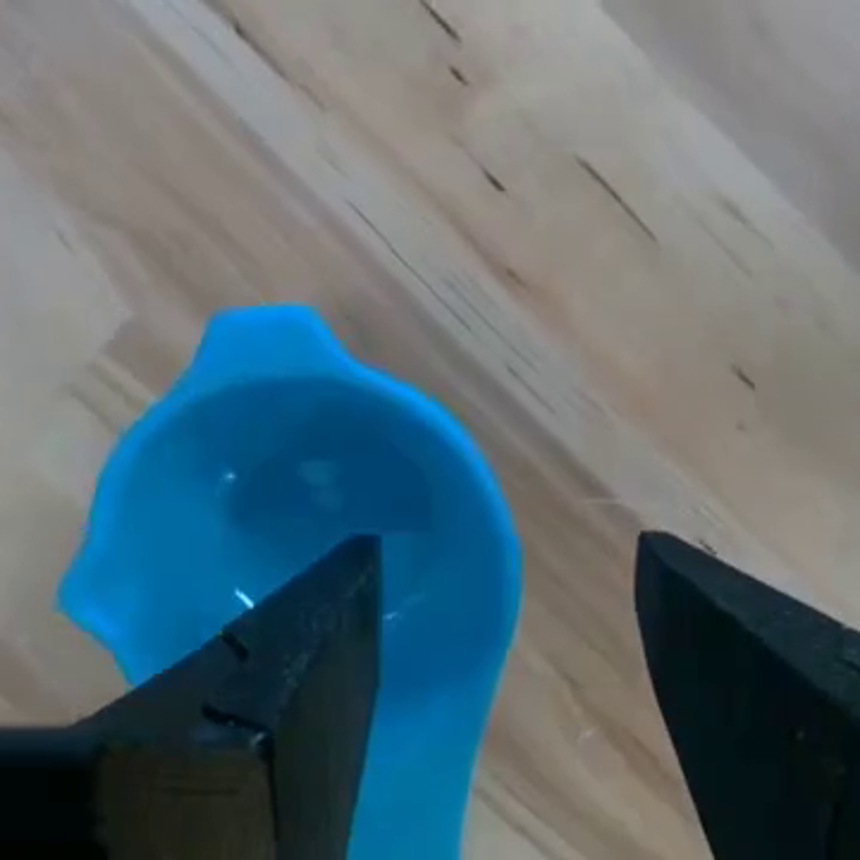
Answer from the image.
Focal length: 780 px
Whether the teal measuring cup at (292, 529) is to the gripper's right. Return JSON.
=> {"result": false}
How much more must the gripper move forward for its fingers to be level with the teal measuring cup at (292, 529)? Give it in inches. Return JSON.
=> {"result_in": 1.4}
